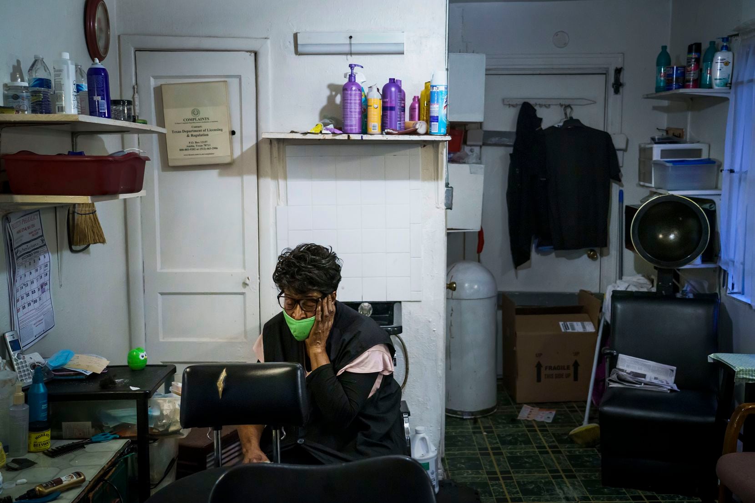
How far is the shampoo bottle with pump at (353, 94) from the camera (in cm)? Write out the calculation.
Opposite edges: (351, 63), (352, 134)
Real span ≈ 31.0 cm
Span in the image = √((352 − 351)² + (134 − 63)²) = 71 px
Focal length ≈ 680 px
Distance = focal length × real span / span in the image = 680 × 31.0 / 71 = 296.9 cm
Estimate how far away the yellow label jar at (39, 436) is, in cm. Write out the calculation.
Opposite edges: (39, 420), (39, 452)
Real span ≈ 9.6 cm
Span in the image = 452 − 420 = 32 px
Distance = focal length × real span / span in the image = 680 × 9.6 / 32 = 204.0 cm
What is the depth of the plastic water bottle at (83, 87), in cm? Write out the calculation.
Opposite edges: (79, 65), (83, 114)
Real span ≈ 16.3 cm
Span in the image = √((83 − 79)² + (114 − 65)²) = 49 px
Distance = focal length × real span / span in the image = 680 × 16.3 / 49 = 226.2 cm
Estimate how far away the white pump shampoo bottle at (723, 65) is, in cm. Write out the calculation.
Opposite edges: (724, 37), (721, 88)
Real span ≈ 26.9 cm
Span in the image = √((724 − 721)² + (88 − 37)²) = 51 px
Distance = focal length × real span / span in the image = 680 × 26.9 / 51 = 358.7 cm
